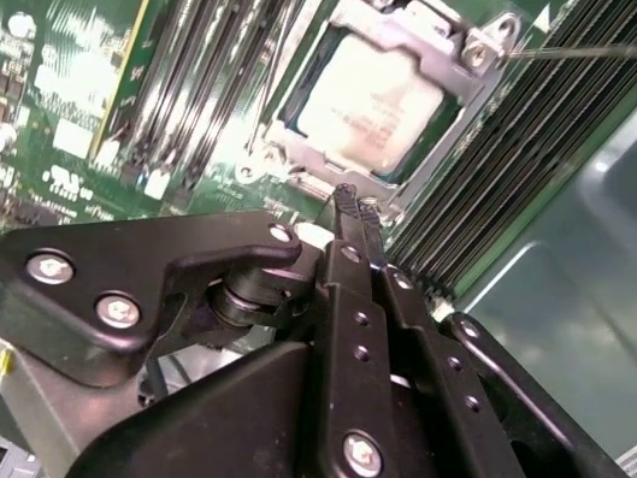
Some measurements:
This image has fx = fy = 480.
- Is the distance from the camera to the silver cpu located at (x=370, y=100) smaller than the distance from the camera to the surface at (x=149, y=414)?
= No.
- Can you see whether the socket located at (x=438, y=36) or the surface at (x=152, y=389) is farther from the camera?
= surface at (x=152, y=389)
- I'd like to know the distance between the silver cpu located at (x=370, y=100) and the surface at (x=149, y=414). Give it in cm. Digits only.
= 14.1
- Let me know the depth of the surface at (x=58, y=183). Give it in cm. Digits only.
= 19.8
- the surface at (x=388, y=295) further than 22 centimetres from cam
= No.
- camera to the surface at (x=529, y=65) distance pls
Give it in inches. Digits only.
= 7.0
